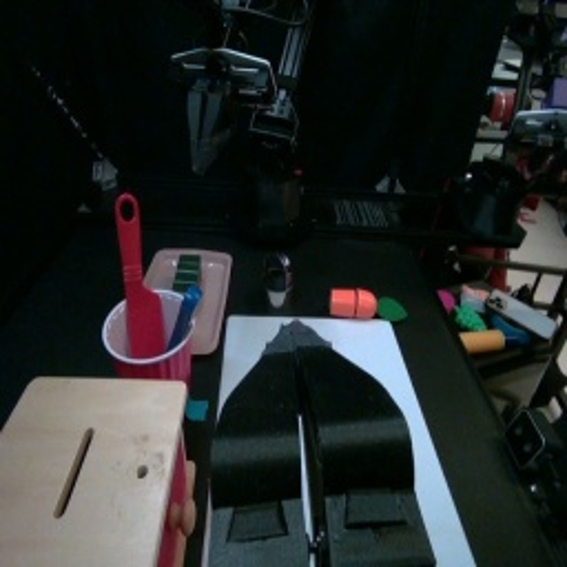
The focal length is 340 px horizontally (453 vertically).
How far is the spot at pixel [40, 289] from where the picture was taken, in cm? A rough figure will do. Approx. 60 cm
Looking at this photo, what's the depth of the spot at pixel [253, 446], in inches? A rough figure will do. Approx. 3 in
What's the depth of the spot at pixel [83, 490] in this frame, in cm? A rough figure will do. Approx. 24 cm
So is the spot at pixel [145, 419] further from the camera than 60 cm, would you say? No
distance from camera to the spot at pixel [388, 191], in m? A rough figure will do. Approx. 0.93 m
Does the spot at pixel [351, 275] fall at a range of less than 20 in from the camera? No
